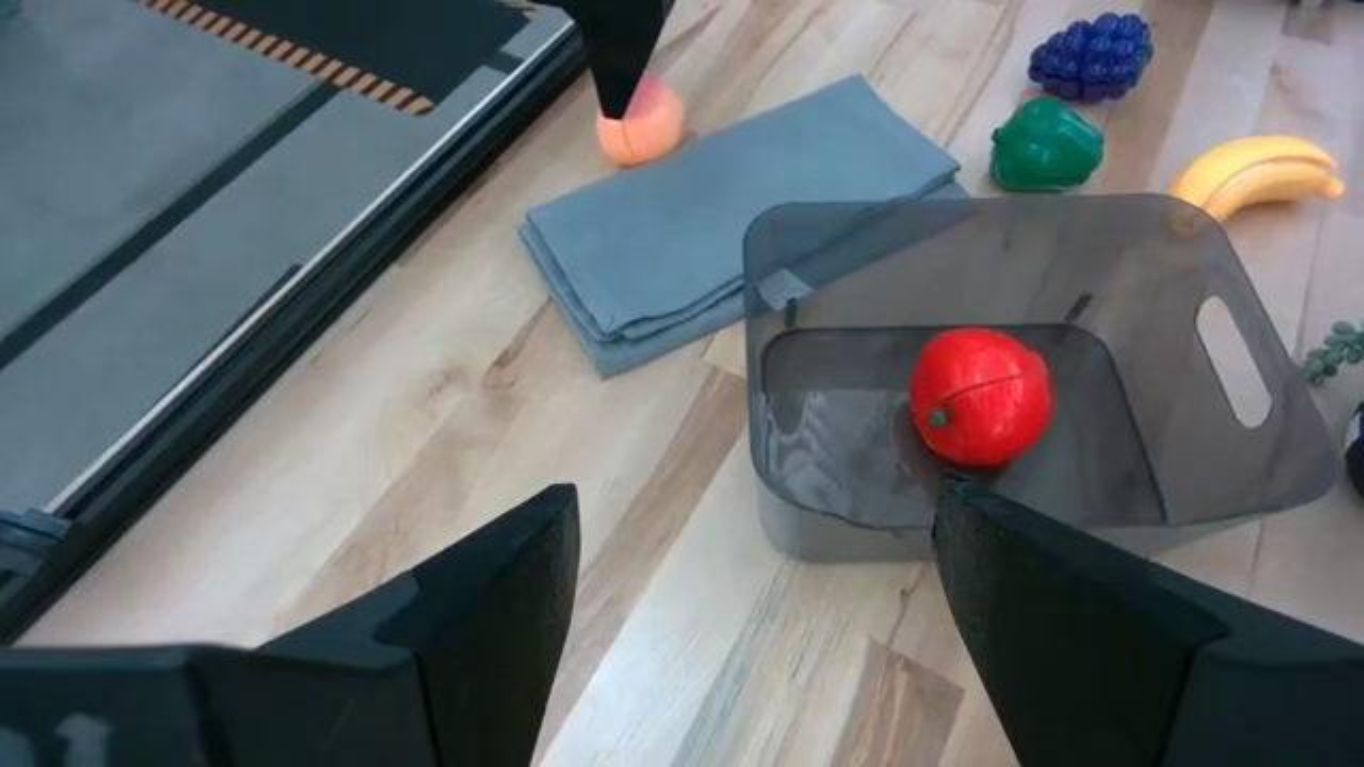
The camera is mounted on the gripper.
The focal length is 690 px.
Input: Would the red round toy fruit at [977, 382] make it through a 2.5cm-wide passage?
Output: no
